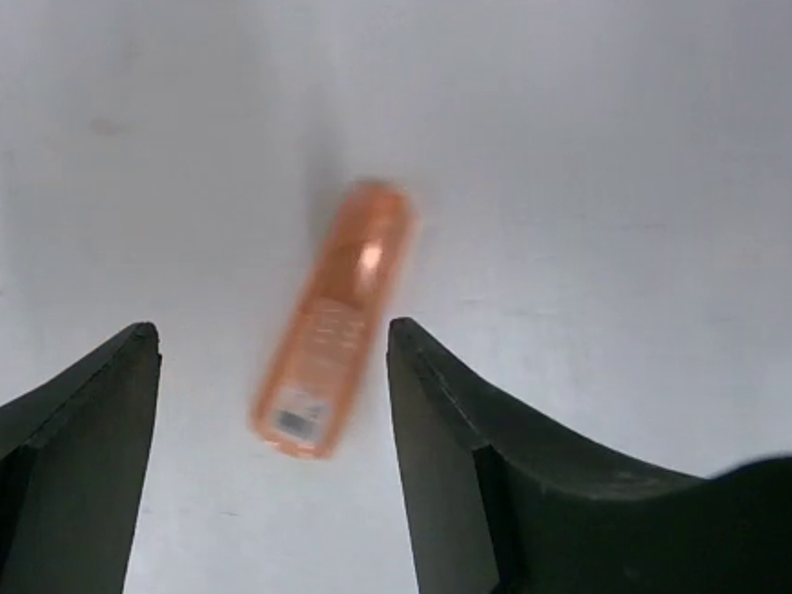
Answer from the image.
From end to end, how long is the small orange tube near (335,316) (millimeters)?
88 millimeters.
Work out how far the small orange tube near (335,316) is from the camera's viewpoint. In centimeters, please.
21.5 centimeters.
